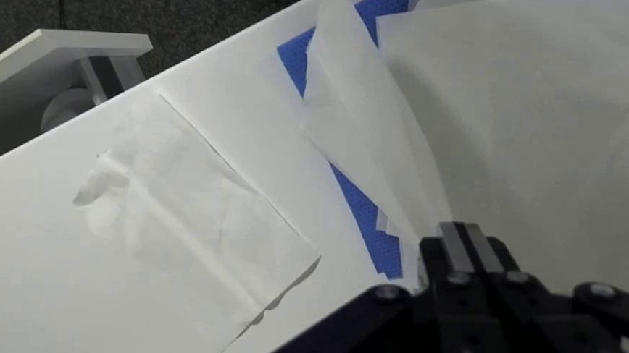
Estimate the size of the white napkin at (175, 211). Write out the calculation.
Real size: about 19.4 cm
Endpoints: (111, 147), (268, 304)
Size in pixels = sqrt((268 - 111)^2 + (304 - 147)^2) = 222 px
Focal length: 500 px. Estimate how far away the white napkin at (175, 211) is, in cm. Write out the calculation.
Depth = focal length * real size / size in pixels = 500 * 19.4 / 222 = 43.7 cm
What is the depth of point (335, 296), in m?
0.41
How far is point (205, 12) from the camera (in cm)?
134.0
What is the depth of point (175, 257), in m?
0.44
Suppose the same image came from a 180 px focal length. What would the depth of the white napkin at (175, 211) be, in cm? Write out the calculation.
Depth = focal length * real size / size in pixels = 180 * 19.4 / 222 = 15.7 cm
